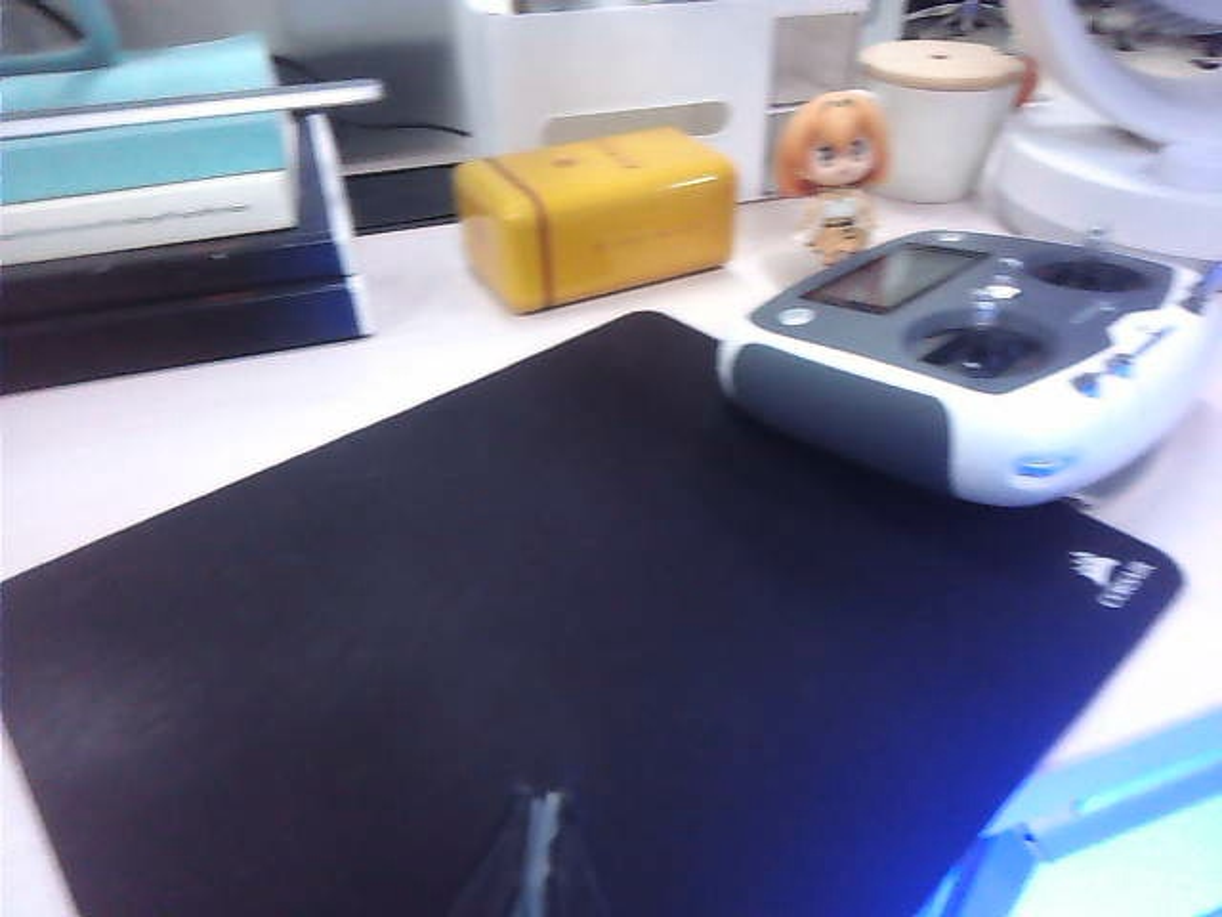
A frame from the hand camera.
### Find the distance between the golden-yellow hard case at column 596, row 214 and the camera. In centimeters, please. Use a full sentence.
The camera depth at the golden-yellow hard case at column 596, row 214 is 44.1 centimeters.

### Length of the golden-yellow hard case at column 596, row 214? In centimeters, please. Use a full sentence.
The object referred to as the golden-yellow hard case at column 596, row 214 is roughly 15.4 centimeters long.

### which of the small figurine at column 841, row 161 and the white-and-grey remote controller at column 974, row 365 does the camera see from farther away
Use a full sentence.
Of the small figurine at column 841, row 161 and the white-and-grey remote controller at column 974, row 365, the one sitting further away is the small figurine.

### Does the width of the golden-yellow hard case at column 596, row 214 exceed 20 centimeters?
No.

